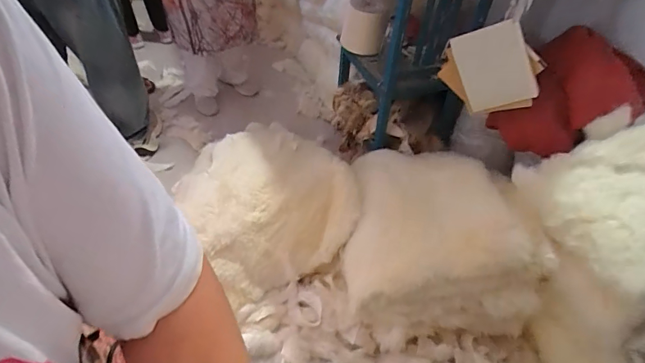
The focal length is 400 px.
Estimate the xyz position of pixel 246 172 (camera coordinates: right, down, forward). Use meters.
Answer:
(-0.260, -0.030, 1.363)

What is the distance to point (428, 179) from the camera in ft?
4.284

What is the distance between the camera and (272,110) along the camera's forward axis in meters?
1.895

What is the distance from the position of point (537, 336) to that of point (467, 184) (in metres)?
0.482

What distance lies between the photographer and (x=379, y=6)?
1.339 m

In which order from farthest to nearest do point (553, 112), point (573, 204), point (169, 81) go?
point (169, 81) > point (553, 112) > point (573, 204)

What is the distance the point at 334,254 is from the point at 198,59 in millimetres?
1184

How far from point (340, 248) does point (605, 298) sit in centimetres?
71.3

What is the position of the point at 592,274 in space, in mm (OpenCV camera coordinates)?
(668, 230, 987)

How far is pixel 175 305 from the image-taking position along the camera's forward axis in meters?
0.299

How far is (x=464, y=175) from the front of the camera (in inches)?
50.75

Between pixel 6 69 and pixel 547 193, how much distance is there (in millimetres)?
1205

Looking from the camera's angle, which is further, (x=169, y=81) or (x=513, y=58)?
(x=169, y=81)

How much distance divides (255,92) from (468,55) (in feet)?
3.704

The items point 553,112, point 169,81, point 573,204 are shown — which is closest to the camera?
point 573,204

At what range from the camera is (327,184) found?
1.296 meters

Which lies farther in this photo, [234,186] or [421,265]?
[234,186]

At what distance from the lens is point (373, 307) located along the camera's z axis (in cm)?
115.9

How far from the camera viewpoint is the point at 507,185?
120.5 cm

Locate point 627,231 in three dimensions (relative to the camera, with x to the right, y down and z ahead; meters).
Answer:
(0.707, 0.117, 0.924)

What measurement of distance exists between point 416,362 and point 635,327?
54.7 cm

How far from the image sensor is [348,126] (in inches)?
64.88

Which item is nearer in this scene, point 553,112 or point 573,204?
point 573,204
